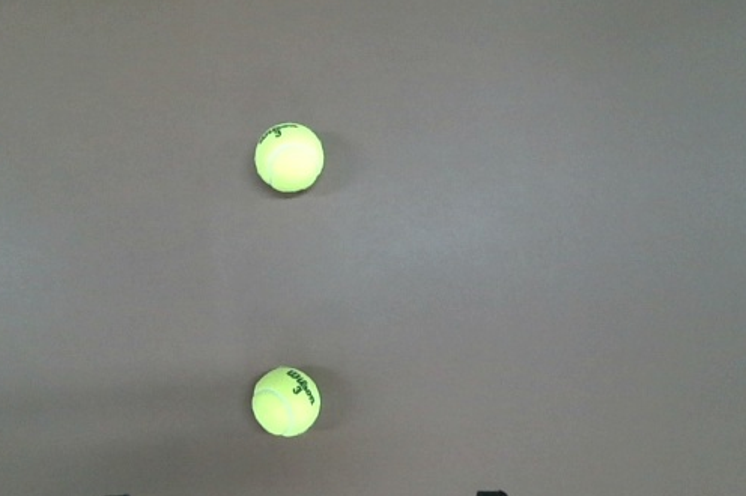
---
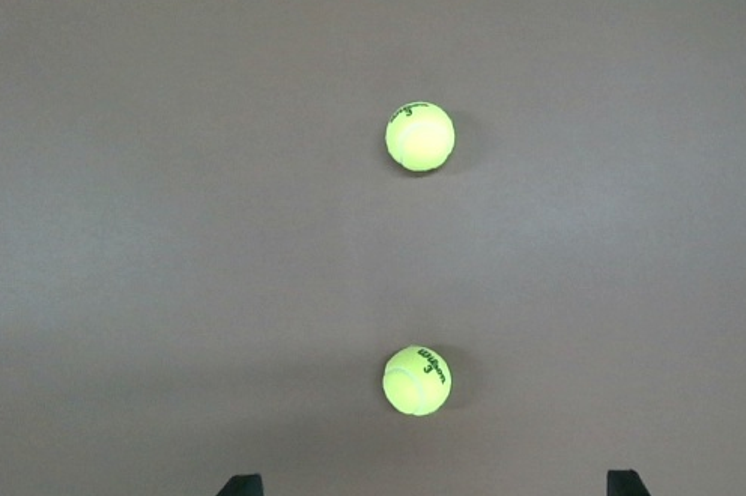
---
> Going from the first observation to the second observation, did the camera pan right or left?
Left.
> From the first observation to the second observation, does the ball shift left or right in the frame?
Right.
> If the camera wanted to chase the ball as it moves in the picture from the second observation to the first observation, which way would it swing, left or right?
Left.
